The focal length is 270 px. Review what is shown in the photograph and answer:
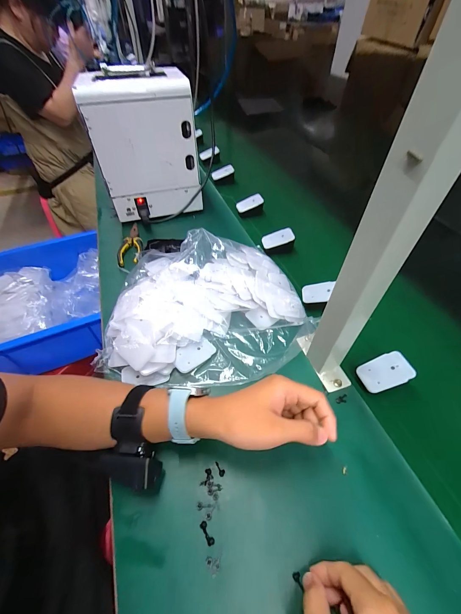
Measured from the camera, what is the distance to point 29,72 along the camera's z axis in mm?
945

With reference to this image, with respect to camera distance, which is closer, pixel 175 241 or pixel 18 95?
pixel 175 241

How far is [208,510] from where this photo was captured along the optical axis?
300 mm

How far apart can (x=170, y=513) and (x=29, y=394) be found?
21.5 centimetres

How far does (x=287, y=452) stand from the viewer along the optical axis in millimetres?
343

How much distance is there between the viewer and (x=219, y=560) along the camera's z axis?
0.895 feet

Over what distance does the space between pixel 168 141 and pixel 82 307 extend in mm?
495

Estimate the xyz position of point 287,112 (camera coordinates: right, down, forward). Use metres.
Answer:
(0.330, -1.120, 1.541)

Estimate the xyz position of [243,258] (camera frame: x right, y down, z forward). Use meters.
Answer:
(0.026, -0.097, 0.540)

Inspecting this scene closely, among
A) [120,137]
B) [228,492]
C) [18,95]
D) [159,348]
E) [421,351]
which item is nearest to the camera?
[228,492]

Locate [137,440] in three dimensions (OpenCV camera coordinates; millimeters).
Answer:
(-105, 151, 303)

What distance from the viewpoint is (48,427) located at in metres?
0.309

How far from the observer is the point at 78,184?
1212mm

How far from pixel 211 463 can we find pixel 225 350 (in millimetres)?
163

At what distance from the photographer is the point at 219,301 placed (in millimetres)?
458

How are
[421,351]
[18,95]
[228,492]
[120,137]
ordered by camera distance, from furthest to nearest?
[18,95] → [421,351] → [120,137] → [228,492]

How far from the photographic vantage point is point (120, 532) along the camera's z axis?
29.2cm

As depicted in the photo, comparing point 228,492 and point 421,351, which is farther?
point 421,351

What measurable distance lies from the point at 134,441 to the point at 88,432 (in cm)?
5.8

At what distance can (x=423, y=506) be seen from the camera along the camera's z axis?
11.68 inches

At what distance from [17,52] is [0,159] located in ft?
2.844

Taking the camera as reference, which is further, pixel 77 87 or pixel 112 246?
pixel 112 246

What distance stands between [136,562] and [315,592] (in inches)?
6.90
